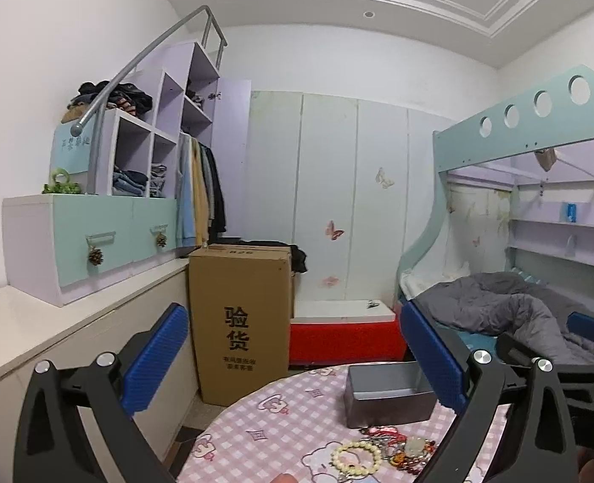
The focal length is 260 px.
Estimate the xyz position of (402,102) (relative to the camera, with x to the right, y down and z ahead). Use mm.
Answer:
(800, -1037, 1670)

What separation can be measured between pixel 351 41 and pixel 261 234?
1678mm

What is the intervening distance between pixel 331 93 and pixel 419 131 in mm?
717

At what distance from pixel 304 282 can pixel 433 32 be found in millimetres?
2338

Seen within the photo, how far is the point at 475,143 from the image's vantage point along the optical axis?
119.1 cm

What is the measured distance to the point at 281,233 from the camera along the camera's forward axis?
1766mm

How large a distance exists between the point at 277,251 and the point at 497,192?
193.0 cm

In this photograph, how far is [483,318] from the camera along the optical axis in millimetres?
1067

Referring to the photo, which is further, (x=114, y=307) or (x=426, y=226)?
(x=426, y=226)

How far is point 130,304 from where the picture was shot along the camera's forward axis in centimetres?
66.1

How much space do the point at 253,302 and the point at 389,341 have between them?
943mm

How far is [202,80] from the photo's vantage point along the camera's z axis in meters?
1.51

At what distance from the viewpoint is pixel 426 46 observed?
1.60m

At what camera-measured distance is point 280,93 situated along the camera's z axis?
64.78 inches

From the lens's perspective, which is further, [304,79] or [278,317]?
[304,79]

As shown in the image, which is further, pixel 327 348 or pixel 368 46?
pixel 368 46

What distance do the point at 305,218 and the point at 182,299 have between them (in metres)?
0.99

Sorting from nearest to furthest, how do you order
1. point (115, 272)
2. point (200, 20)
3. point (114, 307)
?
1. point (114, 307)
2. point (115, 272)
3. point (200, 20)

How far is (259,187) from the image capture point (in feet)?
5.65

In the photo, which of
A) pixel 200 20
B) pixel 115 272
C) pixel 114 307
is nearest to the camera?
pixel 114 307

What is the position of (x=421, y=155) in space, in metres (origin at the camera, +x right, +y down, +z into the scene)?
(0.918, -0.621, 1.708)

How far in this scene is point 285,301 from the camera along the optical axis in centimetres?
109.0

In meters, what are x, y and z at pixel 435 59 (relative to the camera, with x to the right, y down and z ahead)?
(1.213, -1.550, 1.619)
